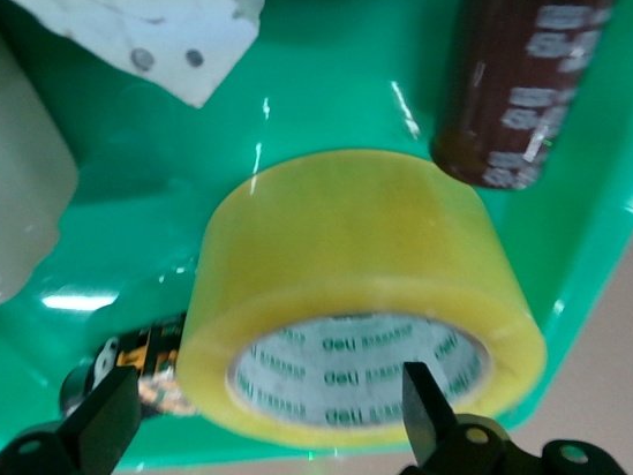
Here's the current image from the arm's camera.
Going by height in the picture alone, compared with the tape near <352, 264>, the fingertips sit lower.
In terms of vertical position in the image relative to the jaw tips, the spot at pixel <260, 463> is further down.
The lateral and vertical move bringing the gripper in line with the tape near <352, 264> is 2.2 centimeters right and 5.3 centimeters up.
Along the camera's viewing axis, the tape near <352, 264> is 10.5 centimeters out.
